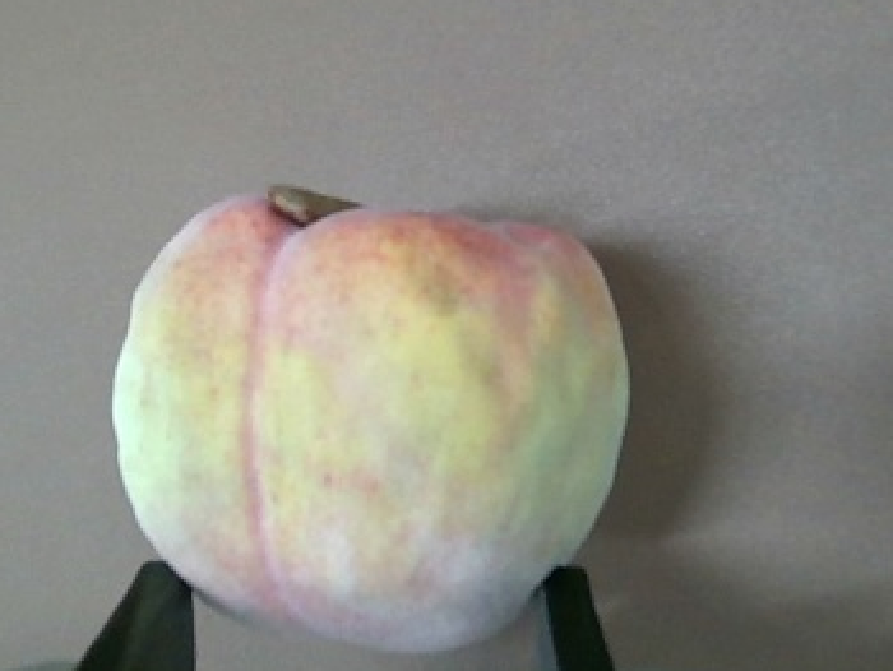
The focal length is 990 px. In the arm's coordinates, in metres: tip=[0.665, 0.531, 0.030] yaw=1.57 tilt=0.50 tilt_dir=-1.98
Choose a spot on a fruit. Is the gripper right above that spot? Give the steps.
Fruit: pixel (368, 404)
Spot straight below the gripper: (369, 616)
Offset right in the image: about 0.021 m
Offset up in the image: about 0.038 m
Image right, in the arm's axes = (cos(yaw), sin(yaw)) = (cos(1.57), sin(1.57)) = (0.001, 1.000)
Image up, in the arm's axes = (-sin(yaw), cos(yaw)) = (-1.000, 0.001)
Move = offset right * image right + offset up * image up = 0.021 * (0.001, 1.000) + 0.038 * (-1.000, 0.001) = (-0.038, 0.021) m
Goal = tip + move = (0.665, 0.531) + (-0.038, 0.021) = (0.627, 0.552) m
Distance to move = sqrt((-0.038)^2 + 0.021^2) = 0.043 m
Lined up (within 0.02 m)? 0.043 >= 0.02, so no
